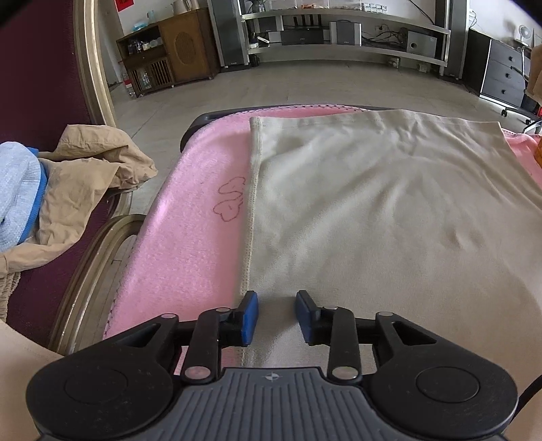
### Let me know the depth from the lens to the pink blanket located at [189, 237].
The pink blanket located at [189, 237] has a depth from the camera of 20.4 cm.

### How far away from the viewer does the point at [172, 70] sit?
The z-distance from the camera to the point at [172, 70] is 156.5 cm.

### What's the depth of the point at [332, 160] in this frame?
The depth at the point at [332, 160] is 24.2 cm.

